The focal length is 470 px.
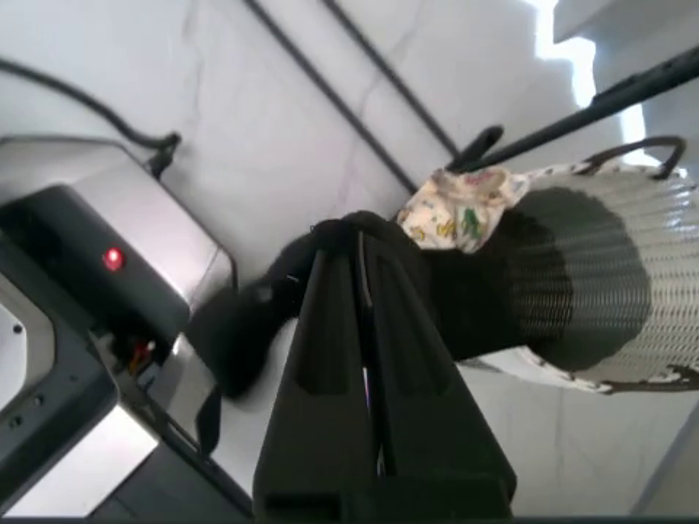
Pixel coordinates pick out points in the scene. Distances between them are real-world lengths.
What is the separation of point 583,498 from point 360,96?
1088 mm

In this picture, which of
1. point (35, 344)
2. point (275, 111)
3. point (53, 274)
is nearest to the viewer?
point (35, 344)

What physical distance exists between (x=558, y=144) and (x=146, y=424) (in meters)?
1.127

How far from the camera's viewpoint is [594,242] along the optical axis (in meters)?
0.918

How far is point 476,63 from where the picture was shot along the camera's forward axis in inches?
44.61

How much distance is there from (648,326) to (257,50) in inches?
36.00

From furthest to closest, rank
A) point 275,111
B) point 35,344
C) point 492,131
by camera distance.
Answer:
point 492,131 → point 275,111 → point 35,344

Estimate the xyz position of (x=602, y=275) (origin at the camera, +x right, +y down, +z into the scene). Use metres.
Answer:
(0.486, 0.027, 0.942)

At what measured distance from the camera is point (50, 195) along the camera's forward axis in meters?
0.613

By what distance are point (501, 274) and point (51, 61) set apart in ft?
3.348

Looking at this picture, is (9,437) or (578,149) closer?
(9,437)

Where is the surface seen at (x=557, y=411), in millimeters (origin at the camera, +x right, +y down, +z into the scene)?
(494, 358, 1159)

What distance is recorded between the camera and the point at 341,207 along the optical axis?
101.5cm

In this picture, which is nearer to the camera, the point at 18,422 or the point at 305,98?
the point at 18,422

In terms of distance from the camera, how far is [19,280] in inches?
15.15

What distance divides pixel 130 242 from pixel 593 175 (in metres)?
0.648

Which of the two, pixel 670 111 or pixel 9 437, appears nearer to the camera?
pixel 9 437

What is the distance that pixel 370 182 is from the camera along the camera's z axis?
1.042 m

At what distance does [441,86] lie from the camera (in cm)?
110.6

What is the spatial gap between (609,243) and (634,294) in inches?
4.14

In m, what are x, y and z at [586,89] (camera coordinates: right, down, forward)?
(0.584, -0.428, 1.203)

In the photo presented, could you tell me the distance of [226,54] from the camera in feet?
3.118

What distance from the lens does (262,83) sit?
3.195 ft
